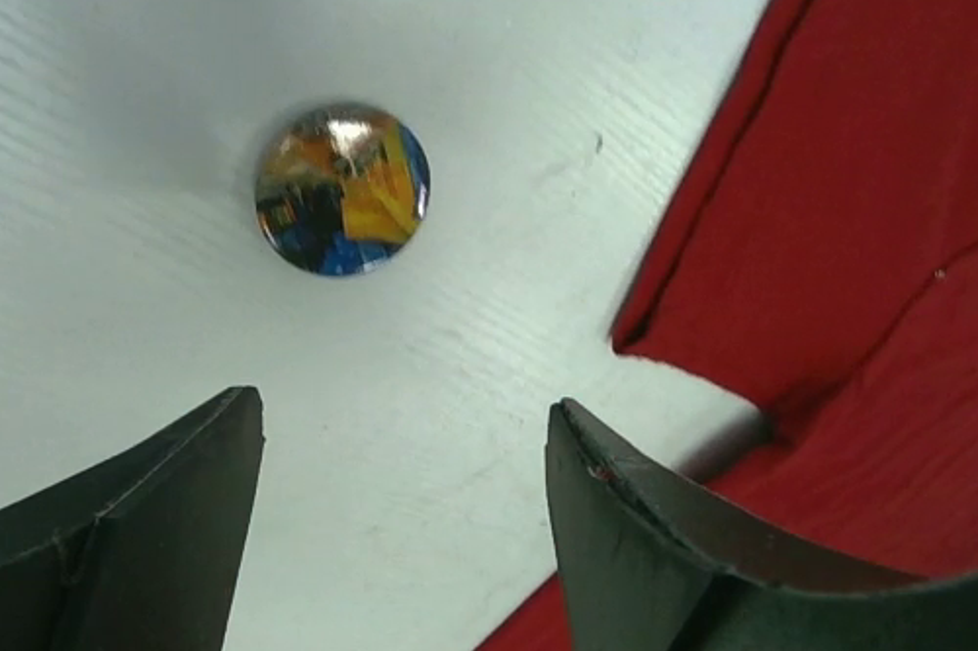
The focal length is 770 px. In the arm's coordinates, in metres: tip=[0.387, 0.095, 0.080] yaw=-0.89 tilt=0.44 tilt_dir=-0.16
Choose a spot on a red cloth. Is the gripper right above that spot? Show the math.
Red cloth: pixel (849, 264)
Spot straight below the gripper: (333, 266)
Offset right in the picture ≈ 0.185 m
Offset up in the picture ≈ -0.038 m
Picture right, in the arm's axes = (cos(yaw), sin(yaw)) = (cos(-0.89), sin(-0.89)) = (0.629, -0.777)
Picture up, in the arm's axes = (-sin(yaw), cos(yaw)) = (0.777, 0.629)
Move = offset right × picture right + offset up × picture up = 0.185 × (0.629, -0.777) + (-0.038) × (0.777, 0.629) = (0.087, -0.168) m
Goal = tip + move = (0.387, 0.095) + (0.087, -0.168) = (0.474, -0.073) m
Length of the move = √(0.087² + (-0.168)²) = 0.189 m
Lined up (within 0.02 m)? 0.189 ≥ 0.02, so no
